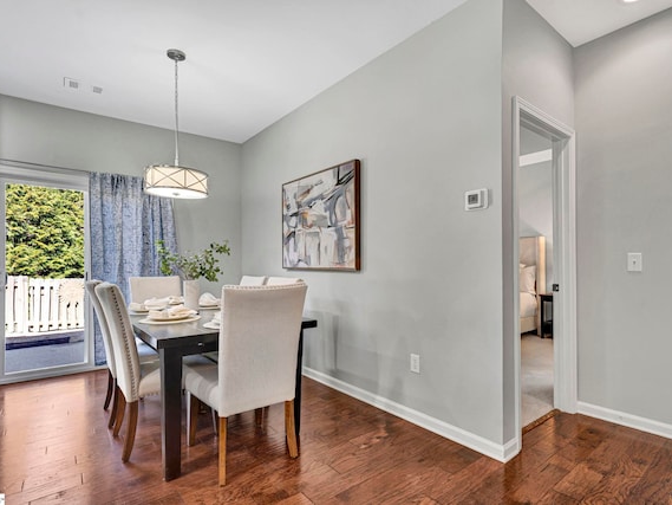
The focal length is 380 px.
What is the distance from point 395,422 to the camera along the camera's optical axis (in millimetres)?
2580

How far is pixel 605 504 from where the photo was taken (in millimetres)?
1655

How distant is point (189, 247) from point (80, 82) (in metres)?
1.99

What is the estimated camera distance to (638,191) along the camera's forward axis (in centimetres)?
238

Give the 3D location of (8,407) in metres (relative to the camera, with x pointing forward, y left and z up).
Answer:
(3.02, 2.54, -1.20)

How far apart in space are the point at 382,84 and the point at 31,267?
376 centimetres

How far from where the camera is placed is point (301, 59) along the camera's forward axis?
3009 millimetres

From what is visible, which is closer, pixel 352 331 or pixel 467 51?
pixel 467 51

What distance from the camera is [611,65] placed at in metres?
2.51

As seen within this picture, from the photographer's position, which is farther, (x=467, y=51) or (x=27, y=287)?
(x=27, y=287)

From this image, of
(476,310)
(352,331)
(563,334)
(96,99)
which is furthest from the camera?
(96,99)

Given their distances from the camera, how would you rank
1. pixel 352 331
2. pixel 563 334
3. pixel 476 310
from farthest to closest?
pixel 352 331 > pixel 563 334 > pixel 476 310

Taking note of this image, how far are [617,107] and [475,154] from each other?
3.81ft

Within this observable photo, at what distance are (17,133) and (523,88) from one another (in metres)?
4.43

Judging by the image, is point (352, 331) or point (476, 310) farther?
point (352, 331)

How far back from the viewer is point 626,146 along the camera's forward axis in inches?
95.8

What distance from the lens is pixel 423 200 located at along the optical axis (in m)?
2.56

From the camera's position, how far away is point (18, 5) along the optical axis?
2.40 meters

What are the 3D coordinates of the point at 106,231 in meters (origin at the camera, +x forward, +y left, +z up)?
(4.09, 2.43, 0.23)

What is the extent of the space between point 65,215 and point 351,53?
3319mm

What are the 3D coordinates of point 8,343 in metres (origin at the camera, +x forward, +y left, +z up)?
(3.73, 3.14, -0.87)

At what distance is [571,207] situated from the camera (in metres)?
2.65

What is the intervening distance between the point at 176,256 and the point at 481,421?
3.63m
